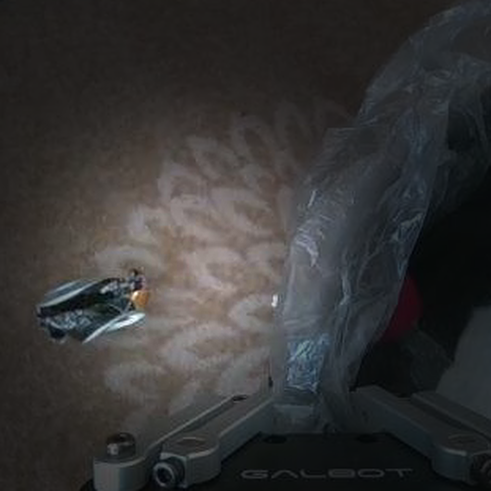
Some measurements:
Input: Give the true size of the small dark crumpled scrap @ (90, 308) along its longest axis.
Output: Approximately 7.8 cm
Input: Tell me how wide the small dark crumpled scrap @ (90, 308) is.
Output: Approximately 4.2 cm
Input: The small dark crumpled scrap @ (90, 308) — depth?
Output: Approximately 44.0 cm
